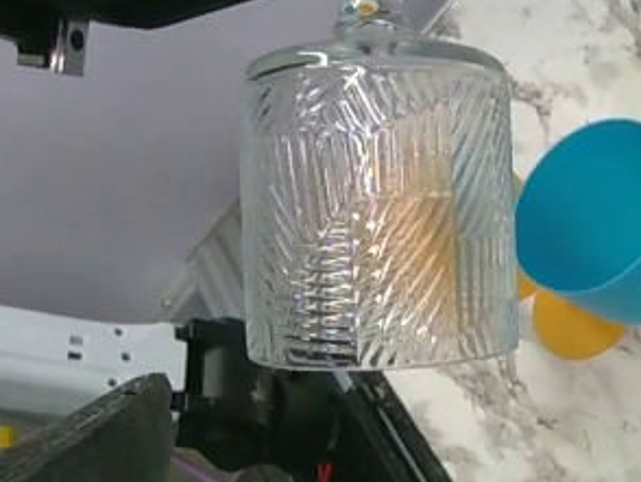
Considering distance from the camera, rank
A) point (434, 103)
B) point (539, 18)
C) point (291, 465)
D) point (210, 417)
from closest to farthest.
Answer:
1. point (434, 103)
2. point (210, 417)
3. point (291, 465)
4. point (539, 18)

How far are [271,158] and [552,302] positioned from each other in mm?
403

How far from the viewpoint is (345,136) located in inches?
7.18

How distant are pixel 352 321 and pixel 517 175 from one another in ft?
1.516

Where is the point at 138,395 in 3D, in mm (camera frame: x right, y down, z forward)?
(-28, 24, 139)

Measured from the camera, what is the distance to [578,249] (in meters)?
0.410

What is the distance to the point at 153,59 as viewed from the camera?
0.756 metres

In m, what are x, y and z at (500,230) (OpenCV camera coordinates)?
(0.041, -0.002, 0.192)

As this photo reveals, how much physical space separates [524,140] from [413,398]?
21.0 cm

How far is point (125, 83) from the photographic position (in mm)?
761

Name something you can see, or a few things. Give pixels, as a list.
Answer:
- glass (378,197)

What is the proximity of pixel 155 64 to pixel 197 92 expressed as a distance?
45mm

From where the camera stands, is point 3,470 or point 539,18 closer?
point 3,470

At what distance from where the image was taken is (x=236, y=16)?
758 millimetres

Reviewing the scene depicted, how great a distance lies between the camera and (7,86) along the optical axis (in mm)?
728

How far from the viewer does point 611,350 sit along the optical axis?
512mm

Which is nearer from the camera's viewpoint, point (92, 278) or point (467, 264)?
point (467, 264)

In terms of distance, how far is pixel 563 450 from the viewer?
50.9 centimetres
